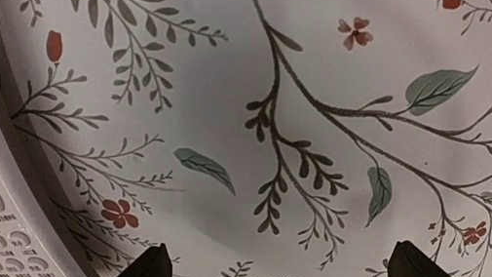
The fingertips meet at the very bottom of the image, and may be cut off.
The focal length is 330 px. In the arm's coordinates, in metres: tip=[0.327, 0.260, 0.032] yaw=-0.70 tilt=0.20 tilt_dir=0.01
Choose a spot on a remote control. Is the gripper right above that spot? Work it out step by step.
Remote control: pixel (17, 238)
Where the gripper would land: (269, 220)
Offset right in the picture ≈ -0.085 m
Offset up in the picture ≈ 0.012 m, ignoring height (the point only appears below the landing spot because of the viewpoint)
Picture right, in the arm's axes = (cos(yaw), sin(yaw)) = (cos(-0.70), sin(-0.70)) = (0.765, -0.644)
Picture up, in the arm's axes = (-sin(yaw), cos(yaw)) = (0.644, 0.765)
Move = offset right × picture right + offset up × picture up = -0.085 × (0.765, -0.644) + 0.012 × (0.644, 0.765) = (-0.057, 0.064) m
Target = tip + move = (0.327, 0.260) + (-0.057, 0.064) = (0.270, 0.324) m
Length of the move = √((-0.057)² + 0.064²) = 0.086 m
Lined up (within 0.02 m)? 0.086 ≥ 0.02, so no
